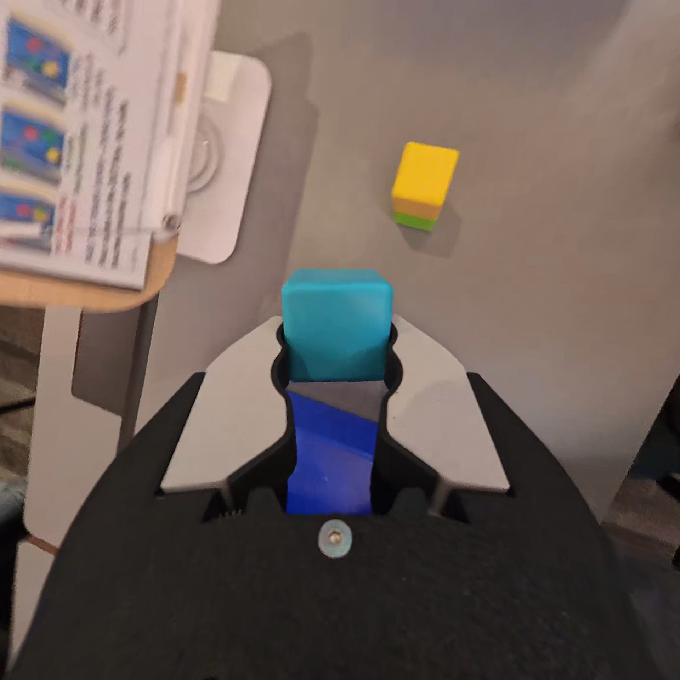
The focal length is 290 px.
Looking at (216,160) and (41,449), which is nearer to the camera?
(216,160)

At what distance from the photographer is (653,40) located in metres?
0.250

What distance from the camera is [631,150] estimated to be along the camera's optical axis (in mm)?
262

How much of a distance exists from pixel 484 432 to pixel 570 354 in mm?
296

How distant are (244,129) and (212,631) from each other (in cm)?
41.0

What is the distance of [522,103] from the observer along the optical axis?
0.899 ft

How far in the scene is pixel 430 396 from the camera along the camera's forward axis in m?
0.083

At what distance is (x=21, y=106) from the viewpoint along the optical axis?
0.522 feet

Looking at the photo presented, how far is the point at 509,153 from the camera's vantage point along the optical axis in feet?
0.922

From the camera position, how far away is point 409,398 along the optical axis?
0.082 meters

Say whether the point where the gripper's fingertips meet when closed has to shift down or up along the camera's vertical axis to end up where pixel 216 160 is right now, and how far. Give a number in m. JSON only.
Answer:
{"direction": "up", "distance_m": 0.199}

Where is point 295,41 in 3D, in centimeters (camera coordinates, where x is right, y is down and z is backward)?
(-4.8, -32.1, -30.8)

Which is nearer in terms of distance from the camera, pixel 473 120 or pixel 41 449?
pixel 473 120

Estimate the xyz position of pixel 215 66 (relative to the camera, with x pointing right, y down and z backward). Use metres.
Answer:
(-0.141, -0.310, -0.323)

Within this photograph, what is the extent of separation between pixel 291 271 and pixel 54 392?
0.419m

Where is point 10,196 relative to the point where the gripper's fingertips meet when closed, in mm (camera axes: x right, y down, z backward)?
(-191, -75, -23)

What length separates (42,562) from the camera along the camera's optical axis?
0.493m

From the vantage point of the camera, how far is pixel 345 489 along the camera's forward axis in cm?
35.7

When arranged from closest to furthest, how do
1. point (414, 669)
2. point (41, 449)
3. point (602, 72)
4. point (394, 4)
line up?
1. point (414, 669)
2. point (602, 72)
3. point (394, 4)
4. point (41, 449)

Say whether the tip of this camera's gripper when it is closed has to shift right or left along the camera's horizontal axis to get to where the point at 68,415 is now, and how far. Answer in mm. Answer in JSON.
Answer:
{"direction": "left", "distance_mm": 412}

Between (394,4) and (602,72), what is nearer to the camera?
(602,72)

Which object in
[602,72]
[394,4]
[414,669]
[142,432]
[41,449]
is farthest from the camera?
[41,449]

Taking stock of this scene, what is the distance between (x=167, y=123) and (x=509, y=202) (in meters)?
0.305

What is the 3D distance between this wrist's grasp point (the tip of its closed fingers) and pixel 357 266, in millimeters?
195

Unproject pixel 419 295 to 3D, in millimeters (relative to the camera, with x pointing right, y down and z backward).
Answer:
(87, -49, -314)

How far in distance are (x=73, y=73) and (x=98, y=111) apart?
18 millimetres

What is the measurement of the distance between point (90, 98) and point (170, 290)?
225 millimetres
